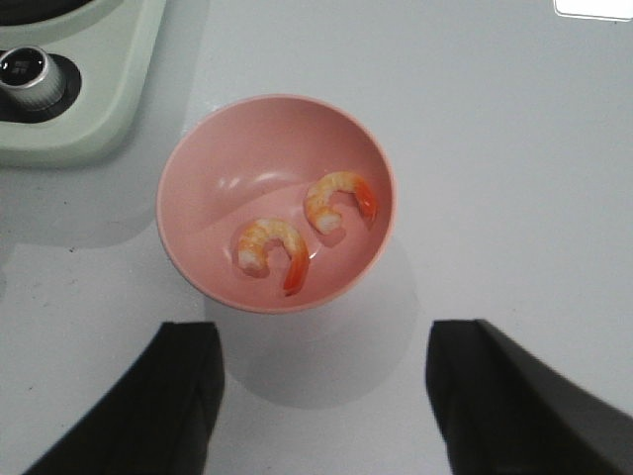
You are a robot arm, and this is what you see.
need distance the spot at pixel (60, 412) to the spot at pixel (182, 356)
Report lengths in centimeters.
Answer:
24.5
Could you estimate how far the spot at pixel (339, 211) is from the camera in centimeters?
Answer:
32.0
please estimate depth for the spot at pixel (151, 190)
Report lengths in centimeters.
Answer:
34.3
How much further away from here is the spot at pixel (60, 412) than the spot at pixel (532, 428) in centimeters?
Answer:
21.1
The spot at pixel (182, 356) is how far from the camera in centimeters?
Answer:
9.5
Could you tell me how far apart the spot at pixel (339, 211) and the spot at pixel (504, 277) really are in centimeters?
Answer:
11.5
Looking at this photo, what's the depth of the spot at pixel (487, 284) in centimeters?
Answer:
31.5
